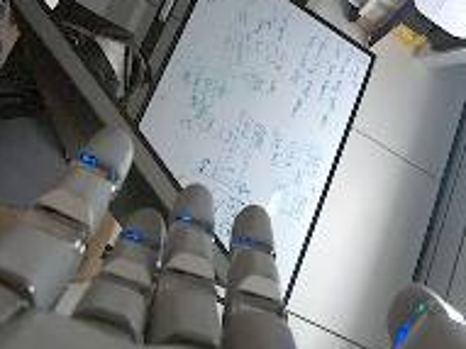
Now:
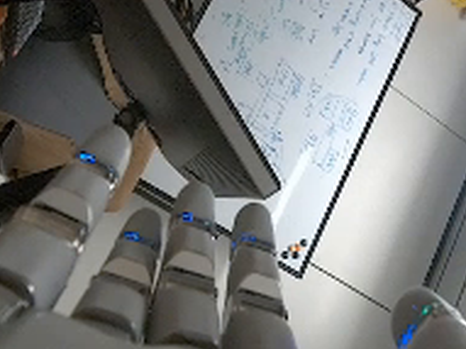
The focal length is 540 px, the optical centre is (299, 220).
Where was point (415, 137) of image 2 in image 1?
[381, 176]
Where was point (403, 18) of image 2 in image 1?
[359, 62]
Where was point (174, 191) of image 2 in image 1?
hidden
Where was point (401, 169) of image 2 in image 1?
[369, 208]
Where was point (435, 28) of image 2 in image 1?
[391, 68]
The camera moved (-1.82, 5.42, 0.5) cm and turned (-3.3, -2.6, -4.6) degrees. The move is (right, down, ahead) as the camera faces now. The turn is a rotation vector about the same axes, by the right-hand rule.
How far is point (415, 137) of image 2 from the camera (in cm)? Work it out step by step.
Same point in image 1: (381, 176)
Lens distortion: small, but non-square pixels can throw off triangulation
Estimated depth ≈ 264.8 cm
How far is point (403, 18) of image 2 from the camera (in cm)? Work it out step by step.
Same point in image 1: (359, 62)
Lens distortion: small, but non-square pixels can throw off triangulation
Estimated depth ≈ 235.0 cm
